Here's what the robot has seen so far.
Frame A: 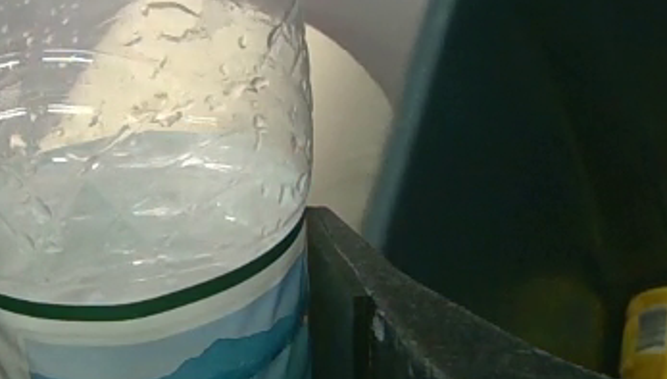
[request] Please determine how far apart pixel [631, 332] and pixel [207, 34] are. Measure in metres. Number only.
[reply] 0.455
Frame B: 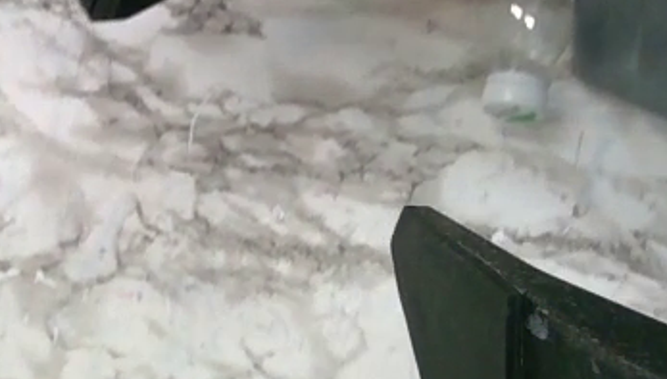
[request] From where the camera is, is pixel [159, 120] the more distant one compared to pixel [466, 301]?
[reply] yes
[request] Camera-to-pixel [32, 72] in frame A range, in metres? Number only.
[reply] 0.107
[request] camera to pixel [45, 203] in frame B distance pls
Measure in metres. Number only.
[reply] 0.531
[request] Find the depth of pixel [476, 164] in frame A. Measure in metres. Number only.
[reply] 0.332
